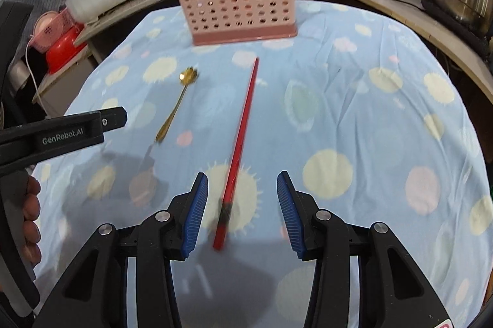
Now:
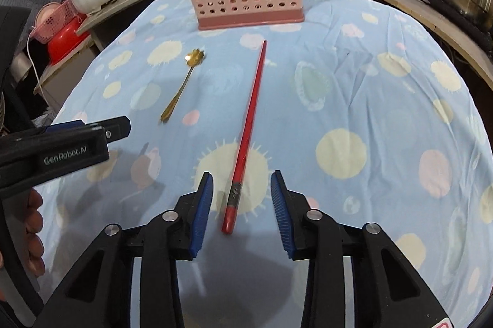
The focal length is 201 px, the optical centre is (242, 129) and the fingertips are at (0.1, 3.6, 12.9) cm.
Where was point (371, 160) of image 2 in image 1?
[357, 180]
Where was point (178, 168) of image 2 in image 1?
[173, 188]
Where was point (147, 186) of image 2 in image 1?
[144, 204]
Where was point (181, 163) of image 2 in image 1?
[175, 183]
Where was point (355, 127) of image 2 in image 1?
[343, 147]
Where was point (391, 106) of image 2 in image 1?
[380, 124]
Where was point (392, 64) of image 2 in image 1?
[383, 80]
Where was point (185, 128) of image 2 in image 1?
[179, 149]
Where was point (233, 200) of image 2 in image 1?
[224, 219]
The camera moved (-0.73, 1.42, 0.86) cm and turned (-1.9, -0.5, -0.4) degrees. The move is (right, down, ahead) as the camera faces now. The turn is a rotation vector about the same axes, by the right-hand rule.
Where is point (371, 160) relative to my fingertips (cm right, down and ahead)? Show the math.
Match in image 1: (357, 180)
Lens distortion: too large to triangulate
Estimated depth ≈ 14.2 cm
Right of the camera ≈ 10.8 cm
Down from the camera ≈ 2.7 cm
Offset = (right, down, depth) − fingertips = (10.8, 2.7, 14.2) − (0.1, 3.6, 12.9) = (10.7, -0.9, 1.3) cm
Between the fingers? no
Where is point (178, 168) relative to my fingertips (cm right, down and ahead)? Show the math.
Match in image 1: (173, 188)
Lens distortion: too large to triangulate
Estimated depth ≈ 16.7 cm
Right of the camera ≈ -5.6 cm
Down from the camera ≈ 3.4 cm
Offset = (right, down, depth) − fingertips = (-5.6, 3.4, 16.7) − (0.1, 3.6, 12.9) = (-5.7, -0.2, 3.8) cm
Between the fingers? no
